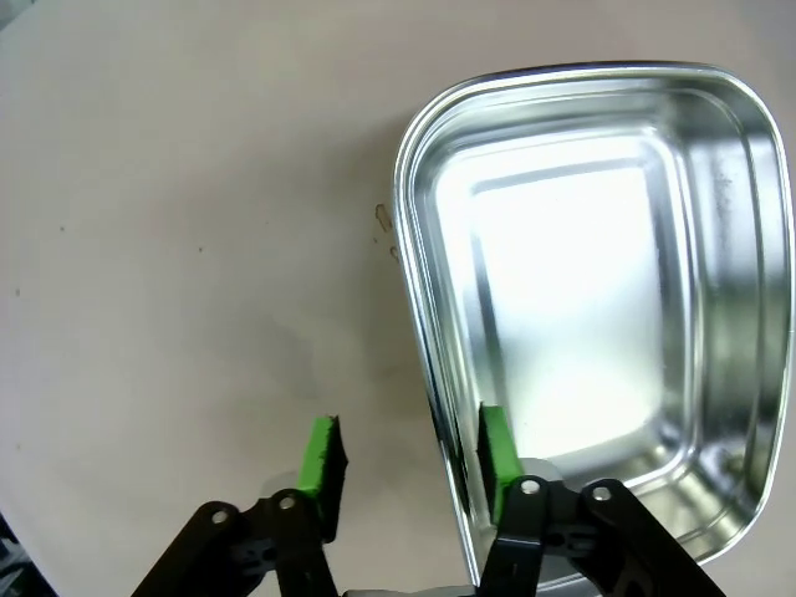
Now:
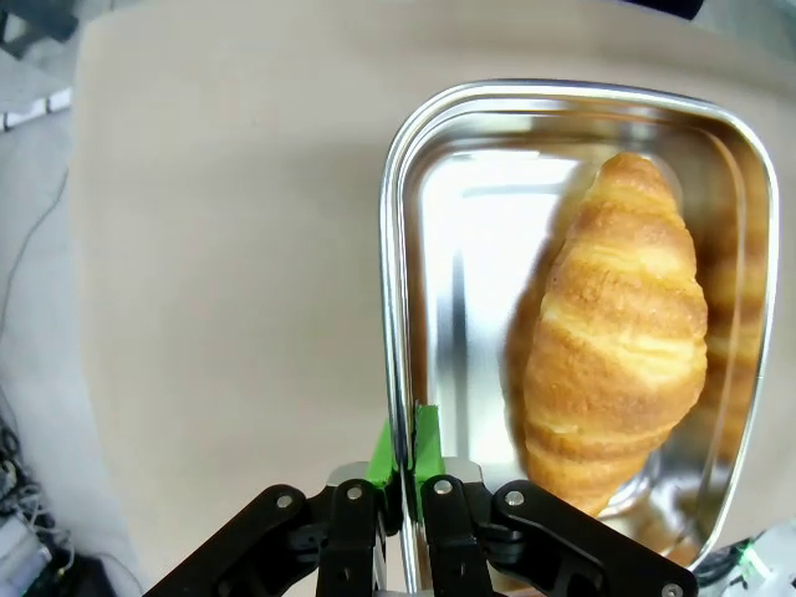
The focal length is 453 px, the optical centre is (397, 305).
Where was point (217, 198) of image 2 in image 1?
[60, 356]
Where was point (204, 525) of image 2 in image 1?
out of view
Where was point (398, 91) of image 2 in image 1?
[257, 87]
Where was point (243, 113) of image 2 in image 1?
[48, 218]
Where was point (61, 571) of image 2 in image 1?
out of view
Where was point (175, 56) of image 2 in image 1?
out of view
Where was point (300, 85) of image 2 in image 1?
[104, 140]
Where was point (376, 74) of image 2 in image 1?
[212, 72]
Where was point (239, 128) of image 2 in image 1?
[50, 243]
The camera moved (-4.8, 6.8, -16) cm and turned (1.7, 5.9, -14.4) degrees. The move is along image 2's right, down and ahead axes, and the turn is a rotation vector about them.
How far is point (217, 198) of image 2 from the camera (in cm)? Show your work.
In image 1: (60, 356)
Lens distortion: too large to triangulate
Estimated depth ≈ 32.0 cm
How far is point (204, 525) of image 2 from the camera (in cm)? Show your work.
In image 1: out of view, so can't triangulate
Estimated depth ≈ 37.2 cm
